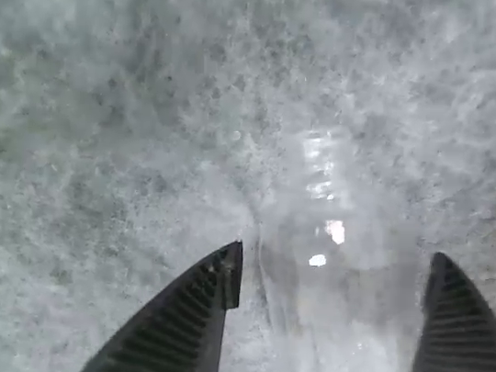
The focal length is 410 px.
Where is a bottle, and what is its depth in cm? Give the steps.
Location: (339, 298)
Opposite edges: (265, 284), (392, 263)
Apparent size = sqrt((392 - 265)^2 + (284 - 263)^2) = 129 px
True size ≈ 4.4 cm
Depth = focal length * true size / apparent size = 410 * 4.4 / 129 = 14.0 cm
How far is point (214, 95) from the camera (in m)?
0.119
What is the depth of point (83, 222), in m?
0.129
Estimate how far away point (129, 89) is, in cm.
11.7
